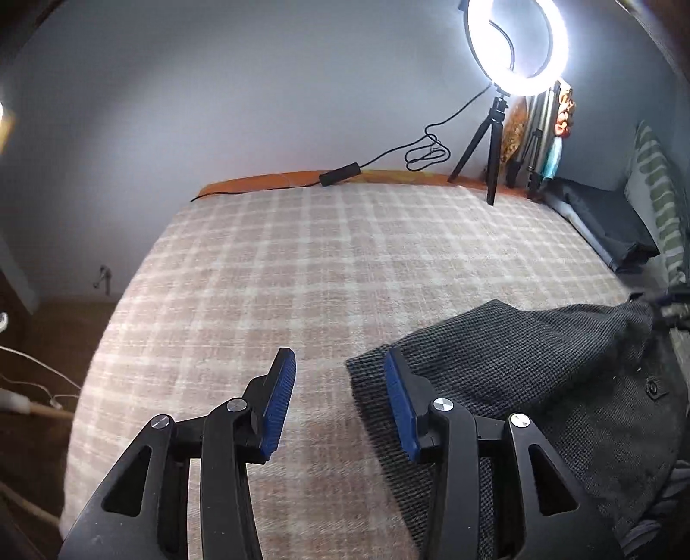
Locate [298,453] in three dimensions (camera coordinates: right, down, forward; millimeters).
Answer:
(-26, 104, 139)

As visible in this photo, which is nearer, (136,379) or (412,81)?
(136,379)

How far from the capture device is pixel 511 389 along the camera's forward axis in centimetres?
13.3

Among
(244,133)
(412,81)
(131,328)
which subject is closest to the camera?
(131,328)

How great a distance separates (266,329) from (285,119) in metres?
0.376

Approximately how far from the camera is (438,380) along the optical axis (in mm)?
147

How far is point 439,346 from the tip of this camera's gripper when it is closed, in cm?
7.2

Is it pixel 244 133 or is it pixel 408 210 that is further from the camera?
pixel 244 133

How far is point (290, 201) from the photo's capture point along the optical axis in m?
0.374

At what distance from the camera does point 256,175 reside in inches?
18.28

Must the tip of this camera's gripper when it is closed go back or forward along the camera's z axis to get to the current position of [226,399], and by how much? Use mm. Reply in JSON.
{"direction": "forward", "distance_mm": 32}

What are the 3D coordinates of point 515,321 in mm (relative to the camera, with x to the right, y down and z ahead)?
(141, 29, 176)

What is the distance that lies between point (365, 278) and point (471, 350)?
0.126 m

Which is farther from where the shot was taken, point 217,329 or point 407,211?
point 407,211

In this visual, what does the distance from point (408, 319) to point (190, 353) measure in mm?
187

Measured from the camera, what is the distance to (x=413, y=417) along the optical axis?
0.071 meters

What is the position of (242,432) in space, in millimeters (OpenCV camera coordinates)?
(-30, 45, 68)

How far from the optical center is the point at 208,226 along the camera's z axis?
331 mm

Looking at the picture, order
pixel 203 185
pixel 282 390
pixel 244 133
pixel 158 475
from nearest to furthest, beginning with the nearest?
1. pixel 158 475
2. pixel 282 390
3. pixel 244 133
4. pixel 203 185

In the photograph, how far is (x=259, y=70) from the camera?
318 millimetres

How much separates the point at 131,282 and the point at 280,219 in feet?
0.706

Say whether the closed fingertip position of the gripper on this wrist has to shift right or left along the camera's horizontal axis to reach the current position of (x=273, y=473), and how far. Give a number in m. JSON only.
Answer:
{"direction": "left", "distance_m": 0.040}

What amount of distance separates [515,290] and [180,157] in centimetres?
59.8

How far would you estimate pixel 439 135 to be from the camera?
416 mm

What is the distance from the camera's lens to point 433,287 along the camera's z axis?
9.72 inches

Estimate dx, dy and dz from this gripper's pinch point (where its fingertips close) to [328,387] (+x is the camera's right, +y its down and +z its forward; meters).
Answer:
(-0.007, 0.036, 0.044)

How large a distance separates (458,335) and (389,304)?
0.250ft
